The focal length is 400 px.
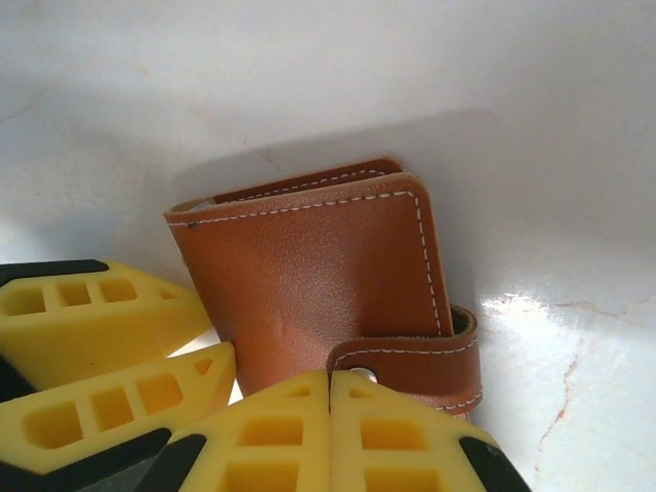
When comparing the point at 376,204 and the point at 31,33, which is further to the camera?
the point at 31,33

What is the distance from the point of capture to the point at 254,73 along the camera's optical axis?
102 millimetres

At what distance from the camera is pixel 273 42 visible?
0.097m

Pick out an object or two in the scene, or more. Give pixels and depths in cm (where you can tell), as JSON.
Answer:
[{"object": "closing strap", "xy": [420, 354], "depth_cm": 9.2}, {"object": "inner leaf", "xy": [309, 183]}]

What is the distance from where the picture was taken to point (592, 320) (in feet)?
0.317

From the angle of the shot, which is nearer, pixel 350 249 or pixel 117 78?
pixel 350 249

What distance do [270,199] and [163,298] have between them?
0.195ft

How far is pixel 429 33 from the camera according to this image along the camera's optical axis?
0.277 feet

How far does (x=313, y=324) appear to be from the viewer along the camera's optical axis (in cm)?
10.5

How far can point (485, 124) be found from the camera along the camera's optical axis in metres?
0.088

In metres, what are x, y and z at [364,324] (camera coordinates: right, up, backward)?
(0.009, -0.019, -0.098)

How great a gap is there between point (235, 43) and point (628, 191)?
96 mm

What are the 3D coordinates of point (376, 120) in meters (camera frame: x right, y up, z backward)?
(0.012, 0.030, -0.096)

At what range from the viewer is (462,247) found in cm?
10.1

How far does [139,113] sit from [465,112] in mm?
93

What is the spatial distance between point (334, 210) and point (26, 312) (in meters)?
0.097

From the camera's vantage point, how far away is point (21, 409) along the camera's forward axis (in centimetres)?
8.9
